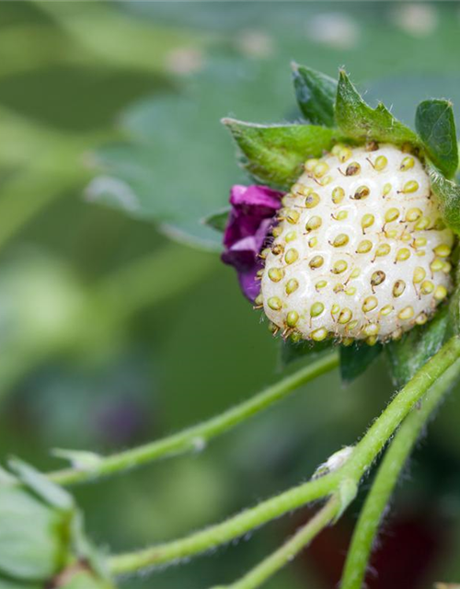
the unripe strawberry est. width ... 0.7 inches
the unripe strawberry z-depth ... 6.2 inches
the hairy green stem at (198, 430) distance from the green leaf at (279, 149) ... 1.2 inches
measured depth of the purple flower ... 6.5 inches
